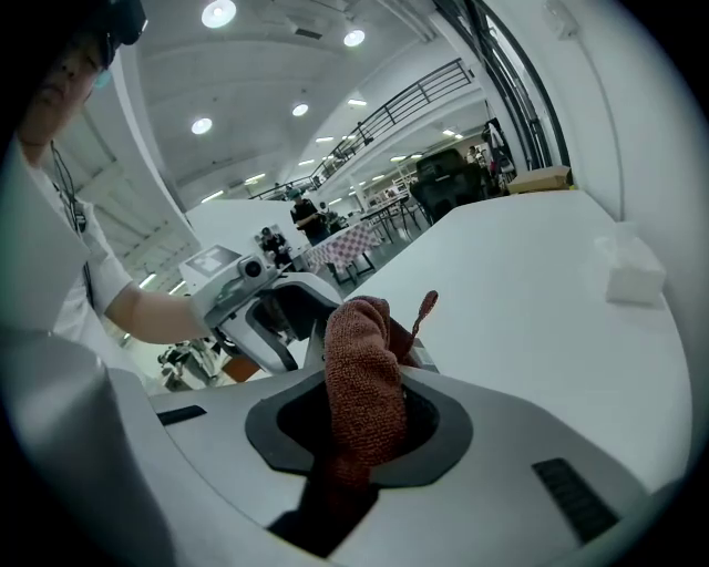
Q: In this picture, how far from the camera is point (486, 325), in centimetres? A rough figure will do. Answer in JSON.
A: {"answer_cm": 19}
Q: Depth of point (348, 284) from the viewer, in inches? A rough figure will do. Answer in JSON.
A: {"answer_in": 95}
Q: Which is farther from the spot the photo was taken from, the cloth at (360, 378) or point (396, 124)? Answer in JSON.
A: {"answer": "point (396, 124)"}
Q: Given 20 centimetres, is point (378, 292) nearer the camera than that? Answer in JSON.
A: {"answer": false}
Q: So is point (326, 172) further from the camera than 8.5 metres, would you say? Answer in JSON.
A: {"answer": false}
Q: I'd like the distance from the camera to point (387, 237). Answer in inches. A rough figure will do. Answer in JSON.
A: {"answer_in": 135}
